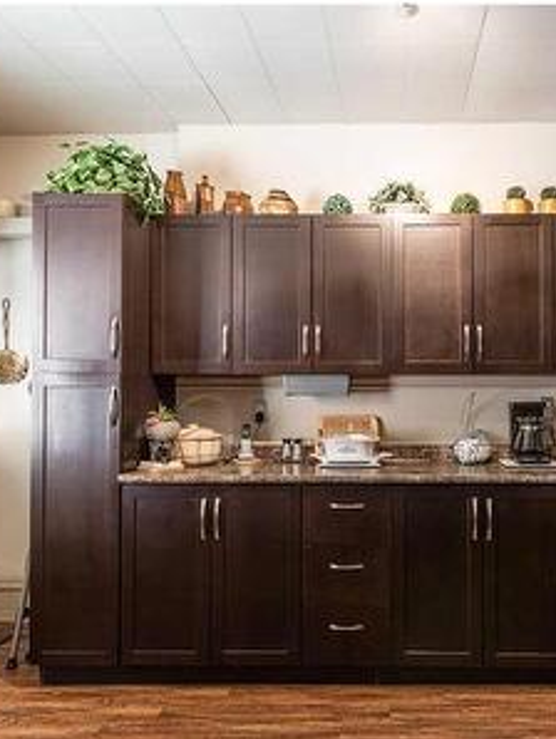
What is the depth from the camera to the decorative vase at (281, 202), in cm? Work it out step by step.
Edge pixels: (259, 205), (298, 206)
Real span parallel to the image plane ≈ 19.5 cm
Apparent span = √((298 - 259)² + (206 - 205)²) = 39 px
Focal length ≈ 780 px
Distance from the camera = focal length × real span / apparent span = 780 × 19.5 / 39 = 390.0 cm
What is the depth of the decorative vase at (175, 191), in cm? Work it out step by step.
Edge pixels: (172, 168), (179, 214)
Real span parallel to the image plane ≈ 23.5 cm
Apparent span = √((179 - 172)² + (214 - 168)²) = 47 px
Distance from the camera = focal length × real span / apparent span = 780 × 23.5 / 47 = 390.0 cm
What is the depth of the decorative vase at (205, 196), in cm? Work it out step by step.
Edge pixels: (205, 175), (205, 213)
Real span parallel to the image plane ≈ 19.5 cm
Apparent span = 213 - 175 = 38 px
Distance from the camera = focal length × real span / apparent span = 780 × 19.5 / 38 = 400.3 cm
